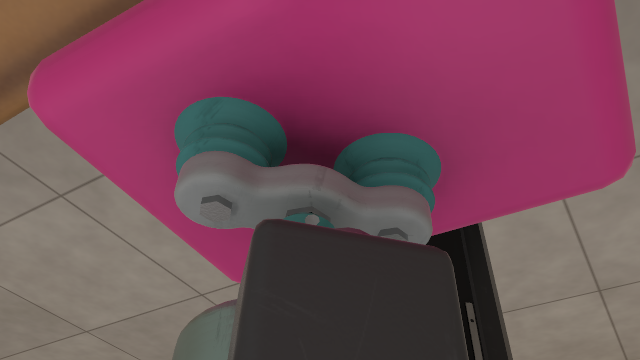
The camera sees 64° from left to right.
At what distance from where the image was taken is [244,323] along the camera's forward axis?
6.6 cm

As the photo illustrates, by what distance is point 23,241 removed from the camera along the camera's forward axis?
1.61 metres

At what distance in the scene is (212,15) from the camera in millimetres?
123

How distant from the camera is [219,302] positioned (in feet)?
6.03

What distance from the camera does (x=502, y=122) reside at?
0.466ft

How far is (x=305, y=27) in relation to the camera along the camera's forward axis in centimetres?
12.3

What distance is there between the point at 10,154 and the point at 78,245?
0.40 meters

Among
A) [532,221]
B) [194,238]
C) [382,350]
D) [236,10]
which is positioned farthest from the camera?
[532,221]

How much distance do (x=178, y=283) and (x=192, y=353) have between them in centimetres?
175.4

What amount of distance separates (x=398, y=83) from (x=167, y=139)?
0.226 feet

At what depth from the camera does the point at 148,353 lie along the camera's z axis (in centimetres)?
217.2

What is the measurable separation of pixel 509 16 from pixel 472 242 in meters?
0.73

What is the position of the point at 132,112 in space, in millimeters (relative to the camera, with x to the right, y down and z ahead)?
(-53, -19, 144)

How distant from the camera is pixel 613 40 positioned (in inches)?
5.04

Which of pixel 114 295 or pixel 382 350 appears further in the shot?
pixel 114 295

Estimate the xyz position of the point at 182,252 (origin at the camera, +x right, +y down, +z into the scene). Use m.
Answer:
(-0.433, 0.228, 1.619)

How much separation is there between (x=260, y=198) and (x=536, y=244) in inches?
61.07

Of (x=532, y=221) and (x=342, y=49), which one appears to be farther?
(x=532, y=221)

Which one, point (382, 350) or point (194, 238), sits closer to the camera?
point (382, 350)

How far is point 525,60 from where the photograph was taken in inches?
5.01

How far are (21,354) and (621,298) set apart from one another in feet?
7.81

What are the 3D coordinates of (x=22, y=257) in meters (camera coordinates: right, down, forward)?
(-0.967, 0.252, 1.672)

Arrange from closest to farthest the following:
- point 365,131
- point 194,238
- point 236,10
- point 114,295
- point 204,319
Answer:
point 204,319 < point 236,10 < point 365,131 < point 194,238 < point 114,295
